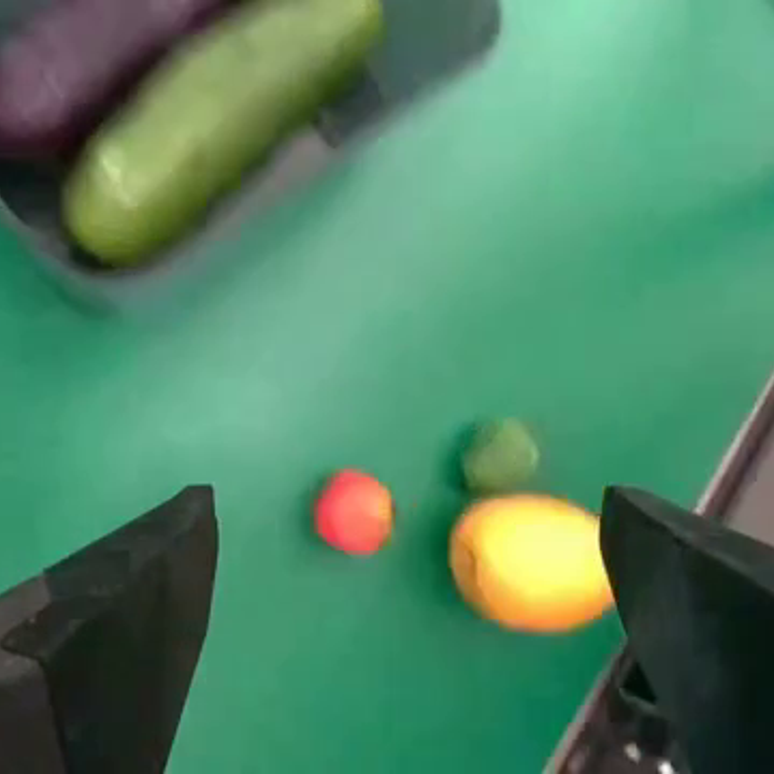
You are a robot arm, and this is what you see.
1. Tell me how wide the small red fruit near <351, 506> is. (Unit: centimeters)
3.1
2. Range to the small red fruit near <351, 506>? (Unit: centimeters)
27.5
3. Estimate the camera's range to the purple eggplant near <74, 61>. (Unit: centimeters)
24.1
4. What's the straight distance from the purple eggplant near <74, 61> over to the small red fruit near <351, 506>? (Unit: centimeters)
19.0
